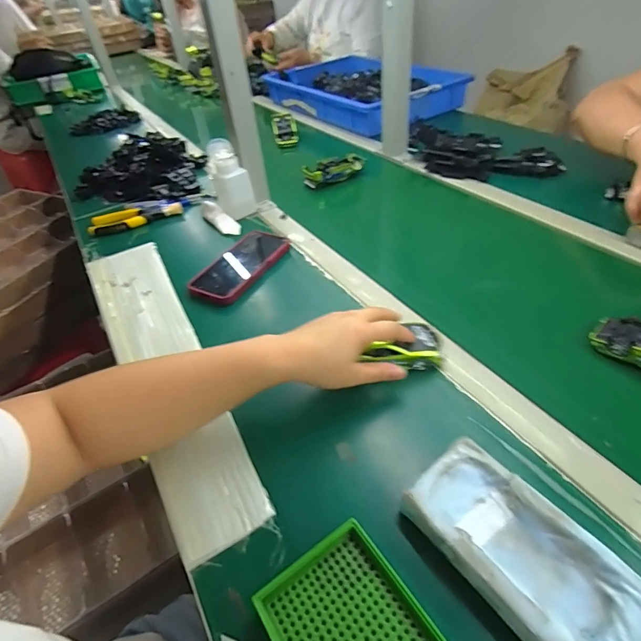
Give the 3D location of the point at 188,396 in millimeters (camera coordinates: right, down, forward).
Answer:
(-121, 70, 368)

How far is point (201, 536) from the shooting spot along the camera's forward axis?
13.21 inches

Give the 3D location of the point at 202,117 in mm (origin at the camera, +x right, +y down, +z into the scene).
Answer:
(-474, -814, 1613)

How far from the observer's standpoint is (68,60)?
1.620 m

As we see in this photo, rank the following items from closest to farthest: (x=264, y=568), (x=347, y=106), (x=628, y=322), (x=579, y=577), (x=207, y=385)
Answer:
(x=579, y=577) → (x=264, y=568) → (x=207, y=385) → (x=628, y=322) → (x=347, y=106)

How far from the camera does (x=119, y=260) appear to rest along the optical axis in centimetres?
67.7

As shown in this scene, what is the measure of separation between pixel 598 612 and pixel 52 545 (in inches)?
26.20

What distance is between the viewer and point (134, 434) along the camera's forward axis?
0.362 meters

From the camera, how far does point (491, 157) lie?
0.788 meters

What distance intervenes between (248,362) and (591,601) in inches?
11.81

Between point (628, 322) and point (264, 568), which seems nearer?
point (264, 568)

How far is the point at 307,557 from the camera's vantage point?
0.295 meters

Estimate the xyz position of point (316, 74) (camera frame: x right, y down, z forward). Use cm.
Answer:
(-1.3, -79.5, 130.0)

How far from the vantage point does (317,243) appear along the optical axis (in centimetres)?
65.9

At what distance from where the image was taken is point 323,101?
1.020m

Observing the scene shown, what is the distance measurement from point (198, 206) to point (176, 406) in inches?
21.27

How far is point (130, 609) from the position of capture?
1.613 ft

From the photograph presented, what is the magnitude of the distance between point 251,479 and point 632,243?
1.918 feet

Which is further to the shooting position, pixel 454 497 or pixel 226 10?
pixel 226 10

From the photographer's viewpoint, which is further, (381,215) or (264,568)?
(381,215)

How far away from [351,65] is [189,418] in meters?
1.359

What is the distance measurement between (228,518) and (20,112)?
2187 mm

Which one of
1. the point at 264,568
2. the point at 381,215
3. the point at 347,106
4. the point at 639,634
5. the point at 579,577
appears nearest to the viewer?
the point at 639,634
